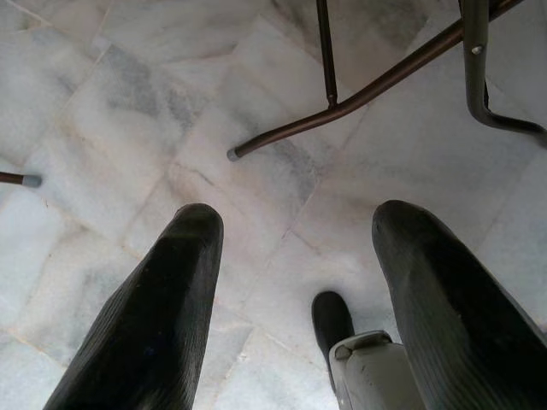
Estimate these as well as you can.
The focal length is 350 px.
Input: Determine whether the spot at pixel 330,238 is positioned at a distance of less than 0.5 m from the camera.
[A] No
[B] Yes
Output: [A] No
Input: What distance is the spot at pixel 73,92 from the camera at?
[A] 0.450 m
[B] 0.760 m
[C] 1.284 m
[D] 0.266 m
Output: [B] 0.760 m
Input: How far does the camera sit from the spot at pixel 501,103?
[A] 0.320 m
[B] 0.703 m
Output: [B] 0.703 m
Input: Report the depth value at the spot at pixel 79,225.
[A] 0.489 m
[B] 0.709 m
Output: [B] 0.709 m
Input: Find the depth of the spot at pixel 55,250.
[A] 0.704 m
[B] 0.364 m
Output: [A] 0.704 m
